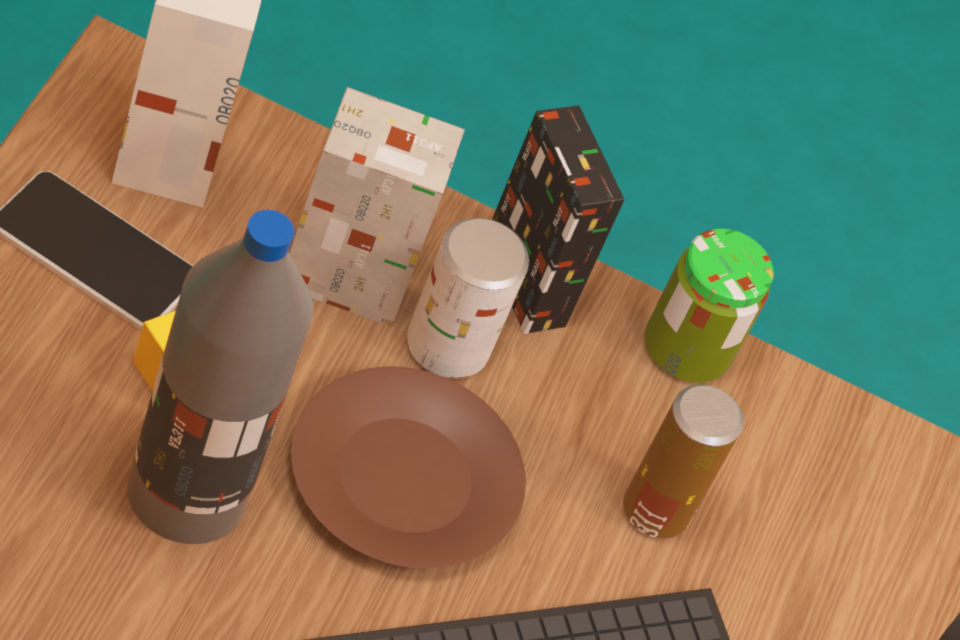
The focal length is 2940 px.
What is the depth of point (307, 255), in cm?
220.9
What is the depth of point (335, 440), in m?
2.16
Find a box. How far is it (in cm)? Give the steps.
Pixel: (372, 204)
Opposite edges: (311, 186), (429, 228)
Span in pixels = sqrt((429 - 311)^2 + (228 - 186)^2) = 125 px
Actual span ≈ 9.1 cm
Depth = focal length * actual span / span in pixels = 2940 * 9.1 / 125 = 214.0 cm
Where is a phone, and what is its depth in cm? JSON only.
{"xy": [93, 249], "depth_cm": 221.1}
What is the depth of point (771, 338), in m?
3.39
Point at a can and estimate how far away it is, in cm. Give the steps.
Pixel: (682, 461)
Opposite edges: (651, 444), (713, 479)
Span in pixels = sqrt((713 - 651)^2 + (479 - 444)^2) = 71 px
Actual span ≈ 5.1 cm
Depth = focal length * actual span / span in pixels = 2940 * 5.1 / 71 = 211.2 cm
